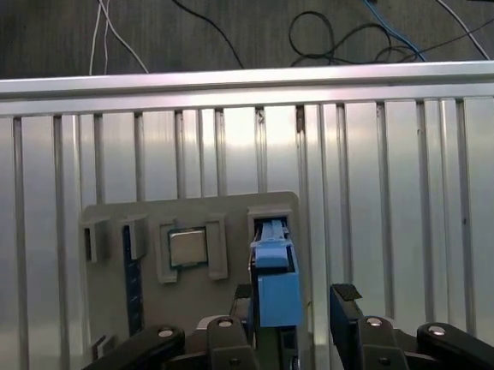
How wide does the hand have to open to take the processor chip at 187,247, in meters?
Around 0.033m, I'd say.
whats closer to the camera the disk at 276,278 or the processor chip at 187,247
That's the disk.
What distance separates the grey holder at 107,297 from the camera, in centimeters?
It's about 32.2cm away.
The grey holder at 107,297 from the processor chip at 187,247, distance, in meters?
Estimated: 0.093m.
